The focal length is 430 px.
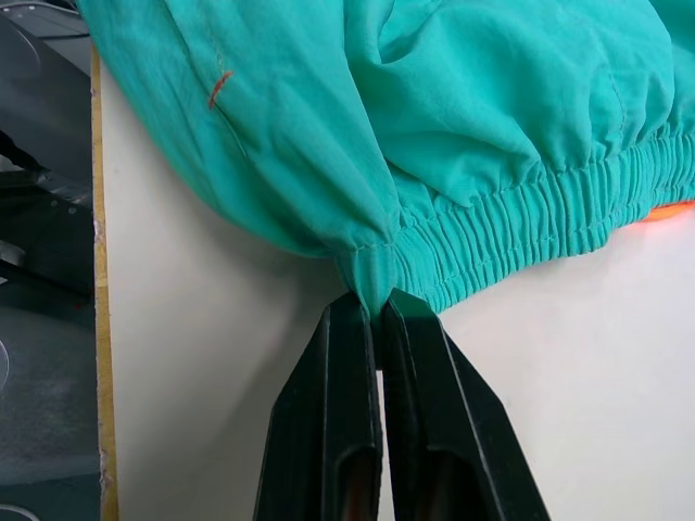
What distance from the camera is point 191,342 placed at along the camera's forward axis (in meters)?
0.104

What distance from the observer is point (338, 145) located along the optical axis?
86 mm

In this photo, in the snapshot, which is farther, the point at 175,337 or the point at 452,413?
the point at 175,337

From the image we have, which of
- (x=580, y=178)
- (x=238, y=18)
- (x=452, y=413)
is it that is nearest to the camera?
(x=452, y=413)

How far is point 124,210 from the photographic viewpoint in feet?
0.351

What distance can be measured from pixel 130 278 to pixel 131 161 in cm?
3.0

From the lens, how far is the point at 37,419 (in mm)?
223

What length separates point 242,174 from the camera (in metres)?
0.091

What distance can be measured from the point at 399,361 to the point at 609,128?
0.315ft

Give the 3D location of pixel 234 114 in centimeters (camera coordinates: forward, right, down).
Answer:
(8.5, -2.3, -2.8)

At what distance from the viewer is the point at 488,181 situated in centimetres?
11.0

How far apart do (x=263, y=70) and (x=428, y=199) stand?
0.049 m

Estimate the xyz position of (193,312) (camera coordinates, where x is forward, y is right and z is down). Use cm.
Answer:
(10.6, -3.8, 1.4)

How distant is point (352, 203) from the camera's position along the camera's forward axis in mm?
84

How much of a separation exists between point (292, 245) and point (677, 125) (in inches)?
5.19

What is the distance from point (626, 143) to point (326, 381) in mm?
116

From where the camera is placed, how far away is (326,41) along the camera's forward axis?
0.088m

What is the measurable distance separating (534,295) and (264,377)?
89mm

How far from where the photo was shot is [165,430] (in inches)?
3.78

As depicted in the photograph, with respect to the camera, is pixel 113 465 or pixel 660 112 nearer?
pixel 113 465

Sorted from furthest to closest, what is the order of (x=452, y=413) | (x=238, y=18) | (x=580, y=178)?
(x=580, y=178) > (x=238, y=18) > (x=452, y=413)

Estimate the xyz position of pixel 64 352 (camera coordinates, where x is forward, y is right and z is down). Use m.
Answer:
(0.248, -0.166, 0.057)
